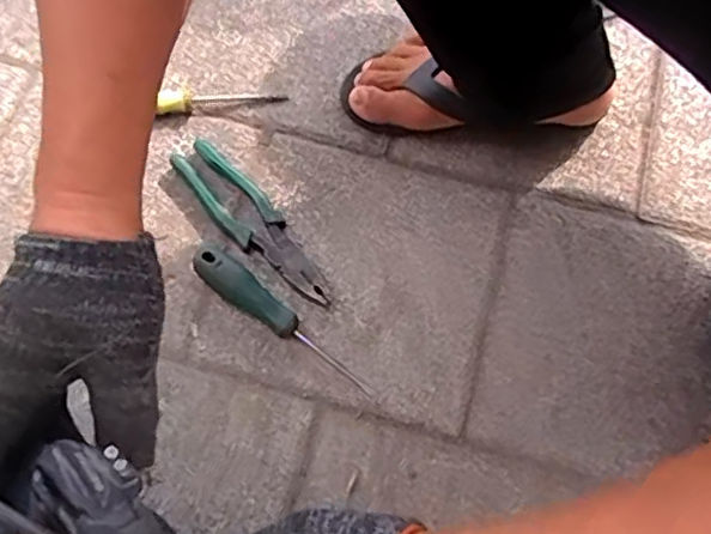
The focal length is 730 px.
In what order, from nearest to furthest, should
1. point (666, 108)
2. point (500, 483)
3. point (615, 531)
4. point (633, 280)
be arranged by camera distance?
point (615, 531)
point (500, 483)
point (633, 280)
point (666, 108)

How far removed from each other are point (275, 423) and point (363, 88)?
33.2 centimetres

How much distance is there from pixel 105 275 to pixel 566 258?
1.544 ft

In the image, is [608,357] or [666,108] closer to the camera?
[608,357]

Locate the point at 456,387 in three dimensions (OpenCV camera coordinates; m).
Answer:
(0.089, 0.105, 0.637)

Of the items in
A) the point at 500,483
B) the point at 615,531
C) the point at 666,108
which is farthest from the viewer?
the point at 666,108

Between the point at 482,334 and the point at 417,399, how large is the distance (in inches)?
3.37

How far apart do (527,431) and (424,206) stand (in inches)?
9.05

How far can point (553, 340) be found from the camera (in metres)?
0.66

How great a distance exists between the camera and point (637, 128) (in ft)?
2.43

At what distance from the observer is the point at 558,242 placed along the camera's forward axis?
69.6 cm

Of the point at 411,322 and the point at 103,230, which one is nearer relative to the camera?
the point at 103,230

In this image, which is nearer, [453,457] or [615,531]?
[615,531]

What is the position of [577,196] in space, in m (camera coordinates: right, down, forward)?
(0.218, -0.069, 0.715)

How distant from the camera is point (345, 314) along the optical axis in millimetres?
660

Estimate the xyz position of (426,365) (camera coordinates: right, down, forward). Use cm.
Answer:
(6.3, 8.7, 64.3)

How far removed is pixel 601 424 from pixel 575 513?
0.34m

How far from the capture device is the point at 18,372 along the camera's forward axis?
0.33 meters

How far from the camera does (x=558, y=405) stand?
63.3cm

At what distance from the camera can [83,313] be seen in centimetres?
33.6

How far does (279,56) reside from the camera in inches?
30.07

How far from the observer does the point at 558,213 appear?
0.71 meters

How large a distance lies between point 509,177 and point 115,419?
488 mm
